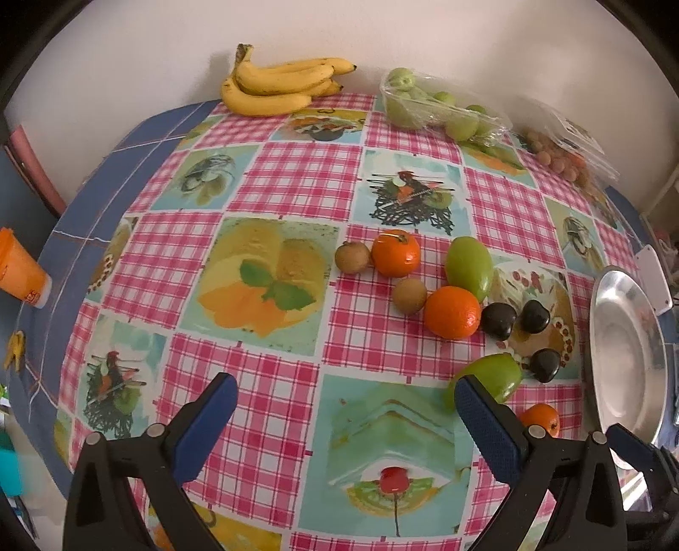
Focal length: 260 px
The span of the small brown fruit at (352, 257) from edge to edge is 0.025 meters.
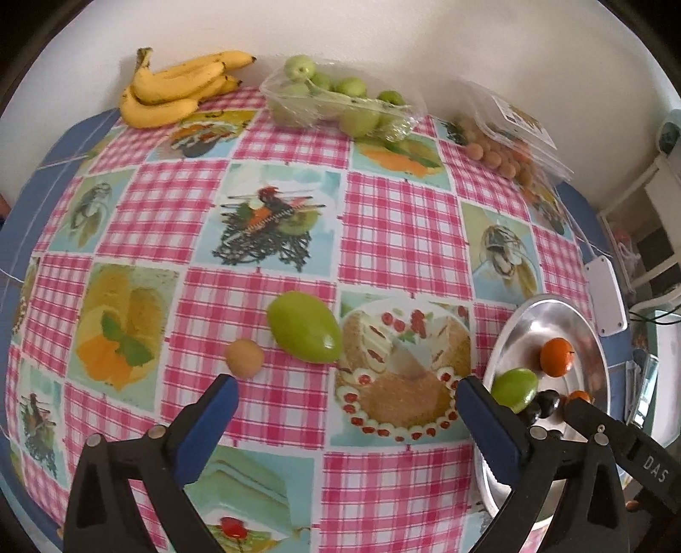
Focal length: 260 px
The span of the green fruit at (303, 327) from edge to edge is 0.039 meters.
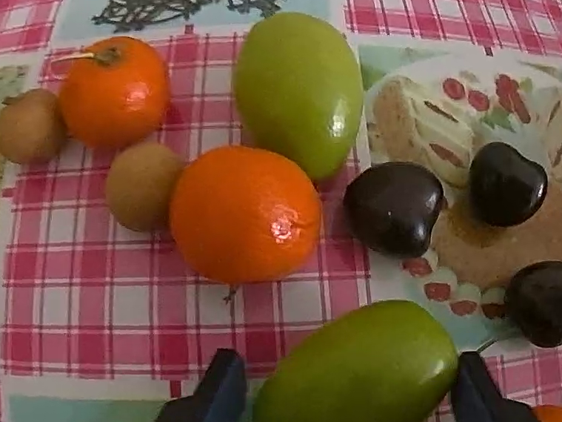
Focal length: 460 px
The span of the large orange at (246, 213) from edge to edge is 0.038 meters.
